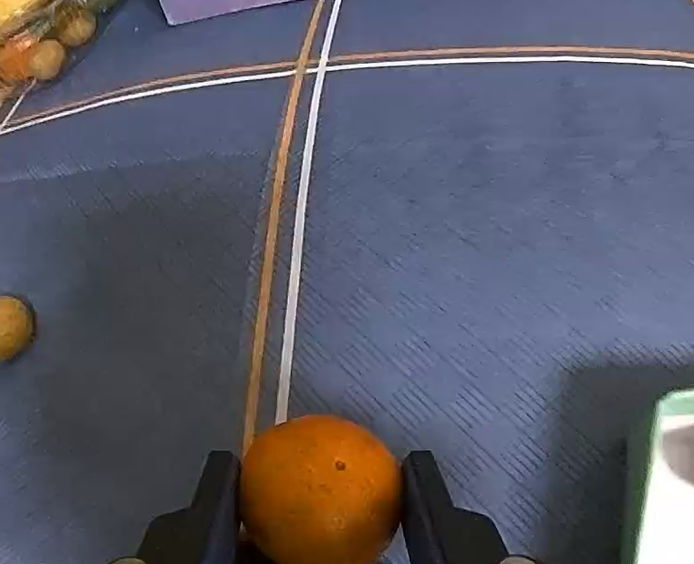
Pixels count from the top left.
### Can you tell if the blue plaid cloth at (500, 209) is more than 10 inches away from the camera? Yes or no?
no

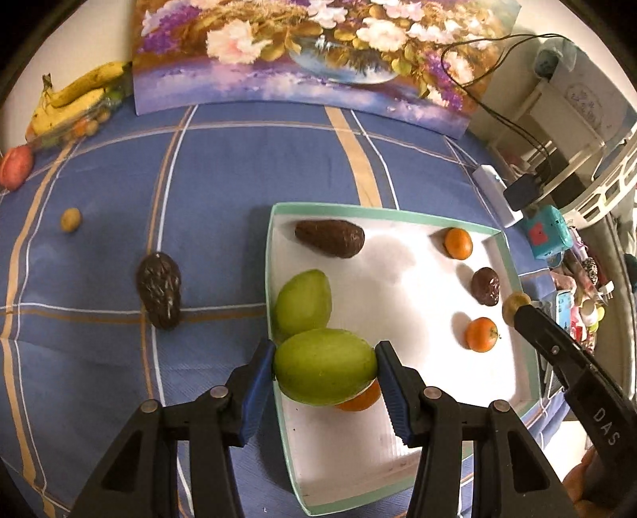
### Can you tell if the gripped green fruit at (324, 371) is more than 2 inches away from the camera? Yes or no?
yes

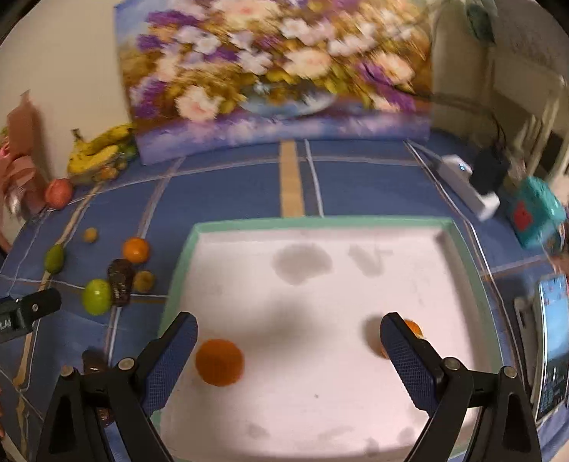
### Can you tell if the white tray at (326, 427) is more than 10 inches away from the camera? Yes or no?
no

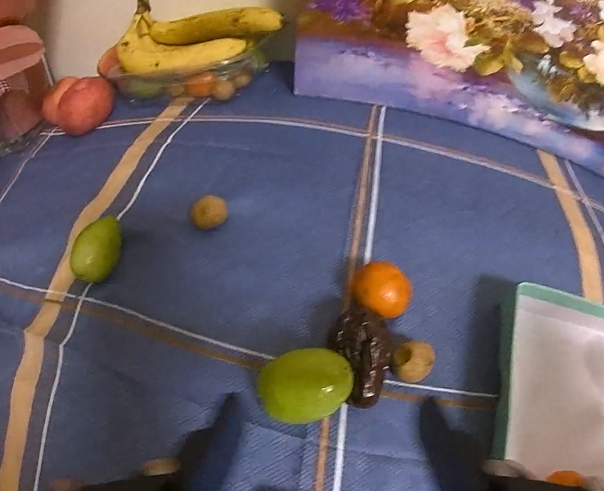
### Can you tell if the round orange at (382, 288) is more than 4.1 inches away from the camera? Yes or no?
yes

